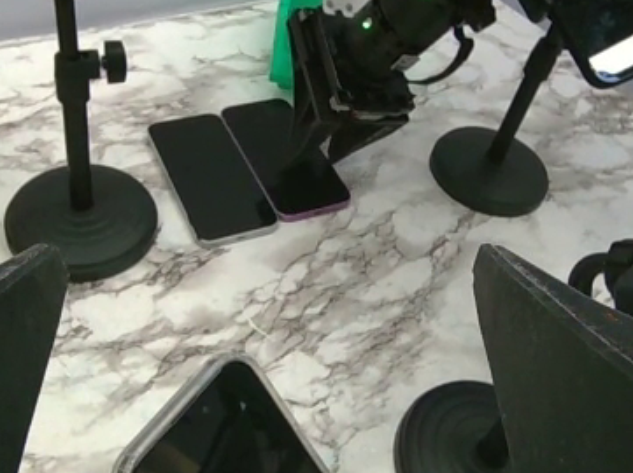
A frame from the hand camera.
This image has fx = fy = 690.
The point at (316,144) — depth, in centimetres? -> The point at (316,144) sits about 56.2 cm away.
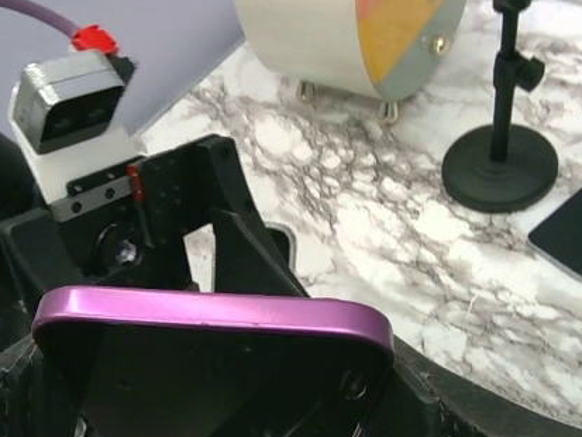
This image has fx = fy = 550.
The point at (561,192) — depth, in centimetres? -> The point at (561,192) sits about 57.7 cm away.
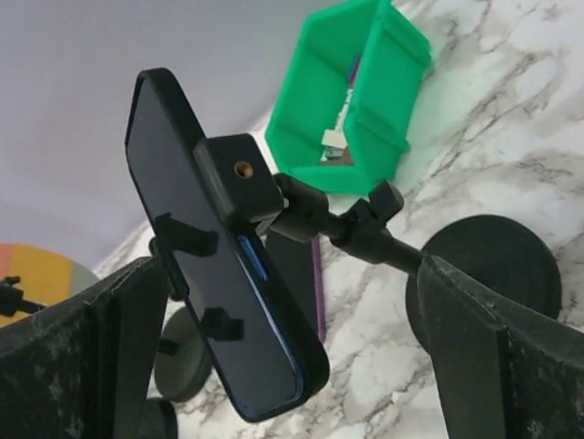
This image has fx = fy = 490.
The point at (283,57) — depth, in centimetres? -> The point at (283,57) sits about 59.8 cm away.
